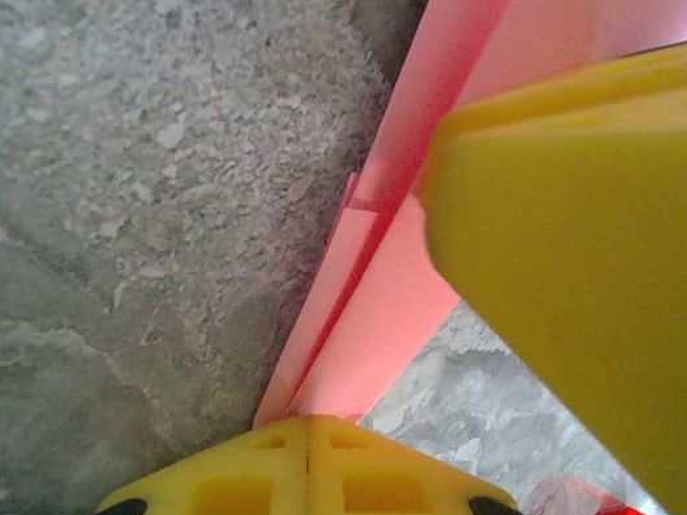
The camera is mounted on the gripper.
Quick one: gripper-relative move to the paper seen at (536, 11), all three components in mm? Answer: 34 mm right / 71 mm up / 16 mm forward
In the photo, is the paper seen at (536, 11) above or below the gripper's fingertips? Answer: above
